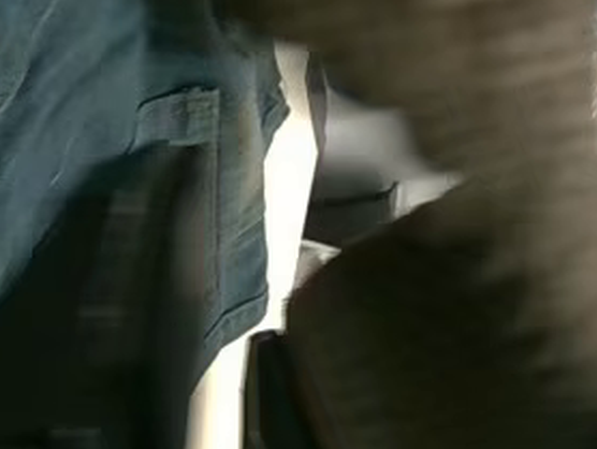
So how far away from us is point (505, 346) in this picture? No need to be exact.
7 cm
What's the depth to point (89, 325)? No need to be exact.
7 cm
From the camera's point of view, is point (469, 162) more than 2.8 cm away? (Y/N)
Y
Can you tell how far point (196, 256) is from the camera? No need to be exact.
8 cm
Can you tell me whether point (460, 63) or point (411, 445) is closer to the camera?
point (460, 63)
